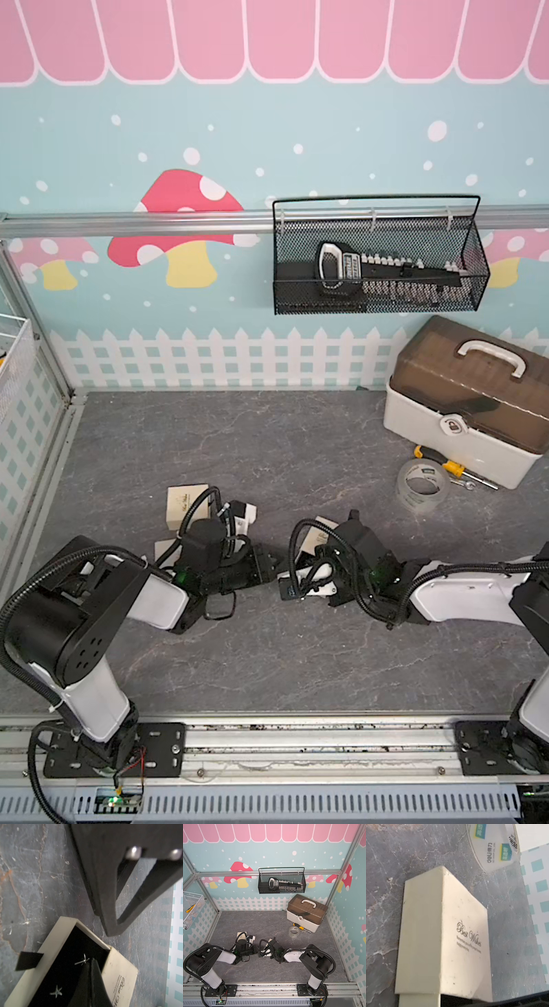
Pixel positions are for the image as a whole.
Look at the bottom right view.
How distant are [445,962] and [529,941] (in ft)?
1.543

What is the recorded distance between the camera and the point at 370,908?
123 mm

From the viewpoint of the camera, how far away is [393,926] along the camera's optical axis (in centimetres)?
13.8

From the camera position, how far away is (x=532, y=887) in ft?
2.314

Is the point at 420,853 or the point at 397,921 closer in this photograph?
the point at 397,921

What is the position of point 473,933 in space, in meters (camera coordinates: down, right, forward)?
(0.013, 0.011, 0.167)

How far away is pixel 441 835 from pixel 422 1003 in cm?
17.5

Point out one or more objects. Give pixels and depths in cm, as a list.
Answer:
- small beige sleeve (455, 934): 14.1 cm

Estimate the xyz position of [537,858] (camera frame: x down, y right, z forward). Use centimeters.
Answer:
(-16.1, 23.4, 69.6)

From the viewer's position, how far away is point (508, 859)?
0.326 metres

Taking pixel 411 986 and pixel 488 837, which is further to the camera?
pixel 488 837

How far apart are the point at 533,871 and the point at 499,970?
1.530ft

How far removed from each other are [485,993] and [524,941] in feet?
1.202

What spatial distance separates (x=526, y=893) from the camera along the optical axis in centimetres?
65.5

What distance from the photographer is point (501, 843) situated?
30.7 centimetres

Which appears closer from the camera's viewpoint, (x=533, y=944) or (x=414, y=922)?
(x=414, y=922)

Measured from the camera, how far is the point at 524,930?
1.737 ft

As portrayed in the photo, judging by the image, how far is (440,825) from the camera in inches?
9.30
